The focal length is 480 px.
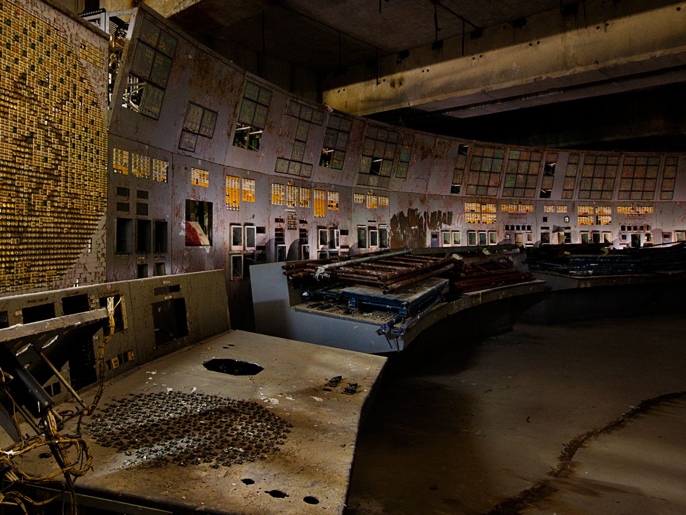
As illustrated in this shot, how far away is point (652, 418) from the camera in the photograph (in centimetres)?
379

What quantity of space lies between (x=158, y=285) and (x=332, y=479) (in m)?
1.73

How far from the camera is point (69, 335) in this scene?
69.8 inches

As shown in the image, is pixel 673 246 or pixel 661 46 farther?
pixel 673 246

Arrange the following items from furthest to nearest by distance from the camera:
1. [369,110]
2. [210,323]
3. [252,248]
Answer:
[369,110], [252,248], [210,323]

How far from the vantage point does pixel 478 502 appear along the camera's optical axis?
2523mm

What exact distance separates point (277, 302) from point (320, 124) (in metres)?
2.86

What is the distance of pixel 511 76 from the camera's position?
6603 mm

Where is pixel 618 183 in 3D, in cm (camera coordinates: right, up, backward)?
(546, 151, -1012)

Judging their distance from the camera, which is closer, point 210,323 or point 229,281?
point 210,323

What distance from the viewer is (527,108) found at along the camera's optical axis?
9776 millimetres

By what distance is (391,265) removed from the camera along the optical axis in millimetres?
5023

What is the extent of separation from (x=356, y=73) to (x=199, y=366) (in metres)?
6.70

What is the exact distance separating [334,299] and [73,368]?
2304 millimetres

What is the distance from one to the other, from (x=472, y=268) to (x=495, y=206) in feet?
11.8

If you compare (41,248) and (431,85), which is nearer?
(41,248)

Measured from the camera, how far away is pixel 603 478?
2.85 metres

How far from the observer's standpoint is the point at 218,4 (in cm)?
426

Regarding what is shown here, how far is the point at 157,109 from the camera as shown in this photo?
12.6 feet

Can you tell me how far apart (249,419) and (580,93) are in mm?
7213

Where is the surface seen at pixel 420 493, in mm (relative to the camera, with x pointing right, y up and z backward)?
(377, -1183, -2577)

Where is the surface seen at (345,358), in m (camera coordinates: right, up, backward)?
(0.00, -0.60, -3.00)

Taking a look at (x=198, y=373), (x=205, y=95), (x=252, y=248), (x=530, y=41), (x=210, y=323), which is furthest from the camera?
(x=530, y=41)
